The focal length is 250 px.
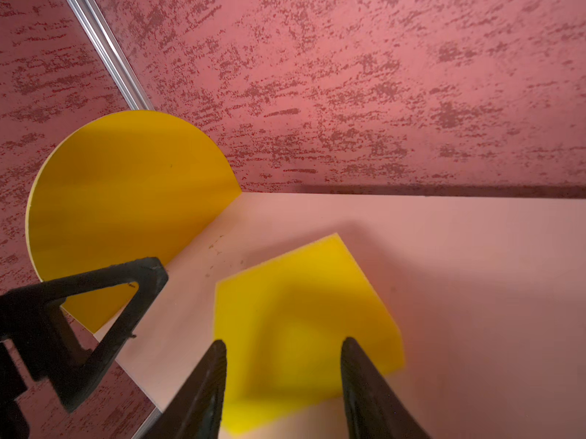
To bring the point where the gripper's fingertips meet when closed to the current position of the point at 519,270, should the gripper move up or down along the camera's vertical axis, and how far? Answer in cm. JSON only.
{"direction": "up", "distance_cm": 2.4}

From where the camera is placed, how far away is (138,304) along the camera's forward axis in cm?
12.9

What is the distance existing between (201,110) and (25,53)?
0.972ft

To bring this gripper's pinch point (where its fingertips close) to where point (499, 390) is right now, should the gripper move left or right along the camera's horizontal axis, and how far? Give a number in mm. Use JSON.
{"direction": "right", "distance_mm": 86}

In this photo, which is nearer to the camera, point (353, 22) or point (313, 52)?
point (353, 22)

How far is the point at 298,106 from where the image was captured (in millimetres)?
325

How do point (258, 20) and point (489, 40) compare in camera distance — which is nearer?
point (489, 40)

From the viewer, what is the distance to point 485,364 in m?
0.109

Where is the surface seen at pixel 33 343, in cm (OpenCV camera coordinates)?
(-13.2, 5.9, 12.0)

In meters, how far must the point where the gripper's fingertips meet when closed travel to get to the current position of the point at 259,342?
0.026

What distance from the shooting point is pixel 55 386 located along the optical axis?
0.393ft

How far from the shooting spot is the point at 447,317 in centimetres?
12.8

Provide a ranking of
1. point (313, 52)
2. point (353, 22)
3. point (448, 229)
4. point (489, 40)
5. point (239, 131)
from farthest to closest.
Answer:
point (239, 131) → point (313, 52) → point (353, 22) → point (489, 40) → point (448, 229)

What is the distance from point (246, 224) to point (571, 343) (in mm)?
224

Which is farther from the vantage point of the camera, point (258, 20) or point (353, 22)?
point (258, 20)

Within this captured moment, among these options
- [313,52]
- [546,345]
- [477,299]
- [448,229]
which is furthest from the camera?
[313,52]

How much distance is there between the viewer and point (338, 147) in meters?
0.330

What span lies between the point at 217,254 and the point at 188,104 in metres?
0.343

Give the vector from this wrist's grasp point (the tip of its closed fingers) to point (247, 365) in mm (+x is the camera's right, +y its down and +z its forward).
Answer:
(-15, 14, 17)

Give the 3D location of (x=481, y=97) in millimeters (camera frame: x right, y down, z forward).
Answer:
(165, -101, 225)

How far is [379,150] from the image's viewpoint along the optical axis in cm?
30.2

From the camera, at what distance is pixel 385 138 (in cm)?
29.0

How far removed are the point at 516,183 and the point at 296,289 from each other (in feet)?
0.832

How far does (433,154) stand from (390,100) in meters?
0.072

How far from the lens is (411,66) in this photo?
9.31 inches

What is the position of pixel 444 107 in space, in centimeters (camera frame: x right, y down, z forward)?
(14.4, -10.1, 24.3)

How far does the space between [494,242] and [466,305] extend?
4.8 cm
